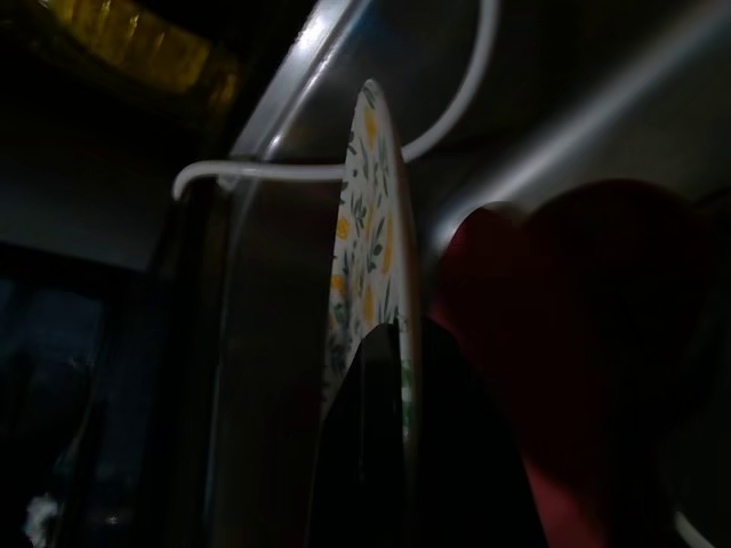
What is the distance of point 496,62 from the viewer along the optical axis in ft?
0.963

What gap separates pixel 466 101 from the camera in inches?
11.73

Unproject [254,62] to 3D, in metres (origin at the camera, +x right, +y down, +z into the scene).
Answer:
(-0.081, -0.142, 0.334)

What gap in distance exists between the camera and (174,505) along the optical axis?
254 mm

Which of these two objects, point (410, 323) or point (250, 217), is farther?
point (250, 217)

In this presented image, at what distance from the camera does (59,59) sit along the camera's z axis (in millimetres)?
362

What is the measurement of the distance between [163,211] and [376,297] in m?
0.354

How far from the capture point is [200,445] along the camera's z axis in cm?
27.4

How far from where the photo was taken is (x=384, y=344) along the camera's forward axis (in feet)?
0.266

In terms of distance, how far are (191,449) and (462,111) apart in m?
0.268

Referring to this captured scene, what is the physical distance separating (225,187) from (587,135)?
268 millimetres

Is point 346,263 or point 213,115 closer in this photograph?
point 346,263

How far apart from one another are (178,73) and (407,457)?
0.387 meters

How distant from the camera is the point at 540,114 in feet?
1.052

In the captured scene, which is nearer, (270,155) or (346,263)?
(346,263)

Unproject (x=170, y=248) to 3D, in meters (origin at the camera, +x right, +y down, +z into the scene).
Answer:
(-0.155, -0.009, 0.367)

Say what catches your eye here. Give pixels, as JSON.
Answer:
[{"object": "plate", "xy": [371, 284]}]

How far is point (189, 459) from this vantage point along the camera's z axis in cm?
26.9
